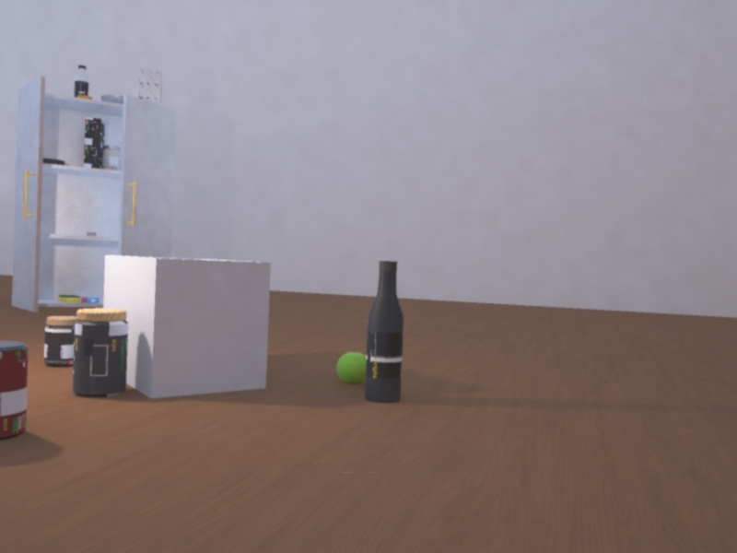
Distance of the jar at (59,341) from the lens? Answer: 49.3 inches.
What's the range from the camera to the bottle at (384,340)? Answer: 41.6 inches.
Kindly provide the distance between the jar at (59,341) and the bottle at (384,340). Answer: 25.6 inches.
